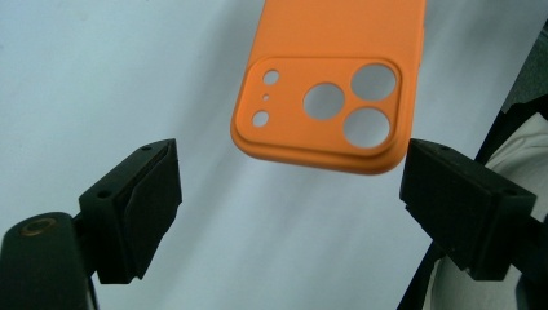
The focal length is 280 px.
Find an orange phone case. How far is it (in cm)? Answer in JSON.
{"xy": [326, 40], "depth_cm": 12.3}
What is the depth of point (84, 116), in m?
0.221
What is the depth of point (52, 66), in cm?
22.0
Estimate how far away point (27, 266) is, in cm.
5.2
